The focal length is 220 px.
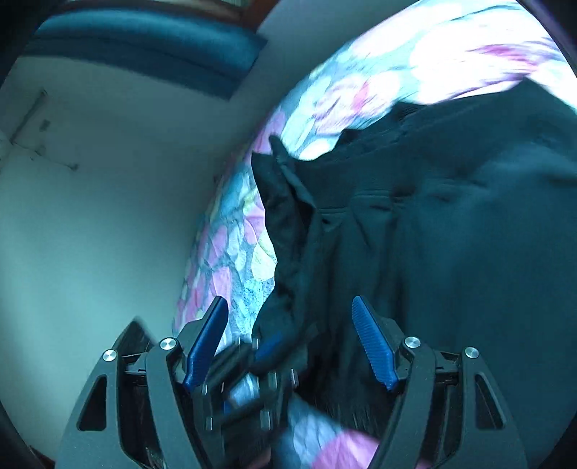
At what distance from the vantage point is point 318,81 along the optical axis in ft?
1.161

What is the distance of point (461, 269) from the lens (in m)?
0.110

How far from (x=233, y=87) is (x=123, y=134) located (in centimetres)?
86.8

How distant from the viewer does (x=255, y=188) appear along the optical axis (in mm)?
503

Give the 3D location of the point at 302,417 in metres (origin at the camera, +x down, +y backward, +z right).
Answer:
(0.198, -0.193, 0.012)

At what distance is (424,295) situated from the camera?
130 millimetres

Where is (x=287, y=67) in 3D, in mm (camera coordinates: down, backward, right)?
(-543, -527, -13)

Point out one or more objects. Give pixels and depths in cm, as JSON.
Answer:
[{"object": "garment", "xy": [450, 235], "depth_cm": 12.3}]

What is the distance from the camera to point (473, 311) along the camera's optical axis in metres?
0.097

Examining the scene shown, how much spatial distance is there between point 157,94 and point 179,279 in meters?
0.945

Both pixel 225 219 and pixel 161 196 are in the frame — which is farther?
pixel 161 196

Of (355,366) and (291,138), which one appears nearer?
(355,366)

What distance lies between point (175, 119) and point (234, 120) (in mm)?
330

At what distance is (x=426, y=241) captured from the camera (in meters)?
0.140

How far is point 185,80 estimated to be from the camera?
0.465 meters

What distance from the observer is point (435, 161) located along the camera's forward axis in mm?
143

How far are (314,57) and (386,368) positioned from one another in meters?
0.705

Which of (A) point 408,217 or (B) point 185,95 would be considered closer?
(A) point 408,217
